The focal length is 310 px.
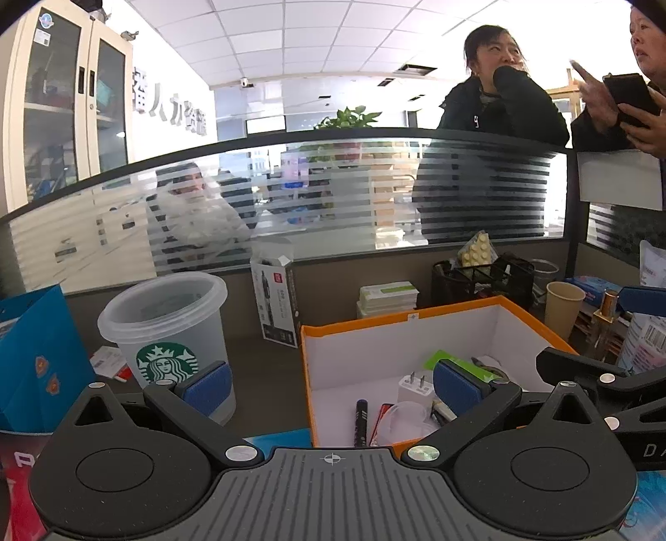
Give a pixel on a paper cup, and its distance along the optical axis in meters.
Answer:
(564, 306), 0.409 meters

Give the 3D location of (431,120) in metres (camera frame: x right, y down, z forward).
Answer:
(1.628, -2.806, 4.503)

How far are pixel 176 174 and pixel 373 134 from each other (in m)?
0.340

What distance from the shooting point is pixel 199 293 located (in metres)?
0.364

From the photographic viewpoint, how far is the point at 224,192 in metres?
0.481

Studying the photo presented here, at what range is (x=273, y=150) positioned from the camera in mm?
467

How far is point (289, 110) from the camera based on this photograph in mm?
4345

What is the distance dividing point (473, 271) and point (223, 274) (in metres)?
0.455

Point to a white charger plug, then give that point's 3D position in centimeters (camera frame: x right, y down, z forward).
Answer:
(412, 385), at (8.8, 11.0, 32.8)

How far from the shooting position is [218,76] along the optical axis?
11.127 feet

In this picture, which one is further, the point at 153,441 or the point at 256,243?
the point at 256,243

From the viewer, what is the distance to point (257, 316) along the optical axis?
0.556 metres

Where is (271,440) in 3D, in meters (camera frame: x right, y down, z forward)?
(-0.075, 0.183, 0.334)

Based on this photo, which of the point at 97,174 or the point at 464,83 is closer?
the point at 97,174

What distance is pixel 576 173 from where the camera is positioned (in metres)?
0.529

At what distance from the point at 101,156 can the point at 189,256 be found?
87.4 cm

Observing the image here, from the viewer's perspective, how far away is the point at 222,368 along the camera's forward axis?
4.80 inches

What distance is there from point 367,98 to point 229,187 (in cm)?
499.5

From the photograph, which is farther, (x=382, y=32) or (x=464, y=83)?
(x=382, y=32)

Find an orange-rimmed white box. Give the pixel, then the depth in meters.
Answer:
[408,318], 0.389 meters

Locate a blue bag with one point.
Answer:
(38, 358)

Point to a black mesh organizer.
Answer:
(483, 279)

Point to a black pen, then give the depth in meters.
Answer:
(360, 420), 0.339 meters
